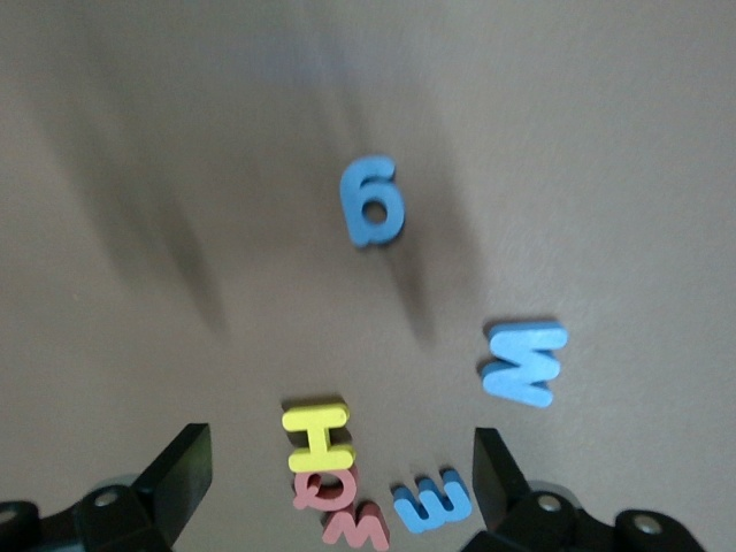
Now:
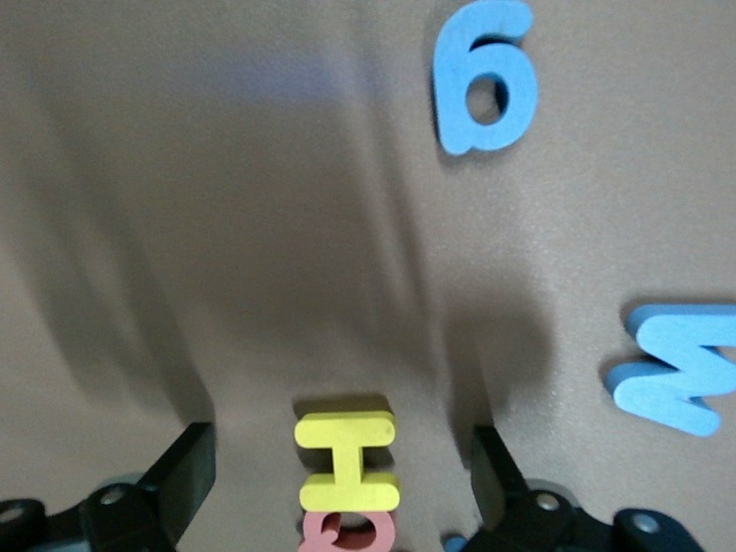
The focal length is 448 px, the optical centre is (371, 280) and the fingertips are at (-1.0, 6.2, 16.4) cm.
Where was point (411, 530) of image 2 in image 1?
[369, 485]
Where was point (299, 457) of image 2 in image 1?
[286, 434]
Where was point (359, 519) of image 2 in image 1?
[332, 479]
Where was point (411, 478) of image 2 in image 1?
[363, 447]
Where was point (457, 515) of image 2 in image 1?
[398, 471]
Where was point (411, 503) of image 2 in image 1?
[366, 464]
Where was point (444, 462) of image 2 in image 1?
[384, 434]
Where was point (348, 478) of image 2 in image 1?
[319, 449]
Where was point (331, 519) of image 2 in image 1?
[313, 479]
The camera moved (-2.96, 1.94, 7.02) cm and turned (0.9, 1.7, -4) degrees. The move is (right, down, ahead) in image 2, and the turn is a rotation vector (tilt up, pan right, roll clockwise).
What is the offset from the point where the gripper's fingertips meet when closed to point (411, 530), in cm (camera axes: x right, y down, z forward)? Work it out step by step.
Same point in image 1: (369, 485)
Lens distortion: small
Without the rotation = (369, 485) rotated by (-0.9, -1.7, 4) degrees = (341, 493)
Disparity in x = 341 - 411 = -70 px
Pixels from centre = 341 - 371 = -30 px
Depth = (focal length * move right - pixels from centre * move ahead) / disparity = (448 * (-2.96) - (-30) * 7.02) / (-70) = (-1326.08 - (-210.6)) / (-70) = -1115.48 / (-70) = 15.9 cm
Right of the camera = (x - centre x) * depth / focal length = (411 - 371) * 15.9 / 448 = 1.4 cm
Down from the camera = (y - centre y) * depth / focal length = (530 - 280) * 15.9 / 448 = 8.9 cm
Offset = (right, down, depth) - fingertips = (1.4, 8.9, 15.9) - (-1.0, 6.2, 16.4) = (2.4, 2.7, -0.5) cm
Would closing now pinch that exact spot? no
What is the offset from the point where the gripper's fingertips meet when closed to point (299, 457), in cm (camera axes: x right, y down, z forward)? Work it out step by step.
Same point in image 1: (286, 434)
Lens distortion: small
Without the rotation = (286, 434) rotated by (-0.9, -1.7, 4) degrees = (261, 436)
Disparity in x = 261 - 299 = -38 px
Pixels from centre = 261 - 371 = -110 px
Depth = (focal length * move right - pixels from centre * move ahead) / disparity = (448 * (-2.96) - (-110) * 7.02) / (-38) = (-1326.08 - (-772.2)) / (-38) = -553.88 / (-38) = 14.6 cm
Right of the camera = (x - centre x) * depth / focal length = (299 - 371) * 14.6 / 448 = -2.3 cm
Down from the camera = (y - centre y) * depth / focal length = (457 - 280) * 14.6 / 448 = 5.8 cm
Offset = (right, down, depth) - fingertips = (-2.3, 5.8, 14.6) - (-1.0, 6.2, 16.4) = (-1.3, -0.4, -1.8) cm
Would closing now pinch that exact spot? yes
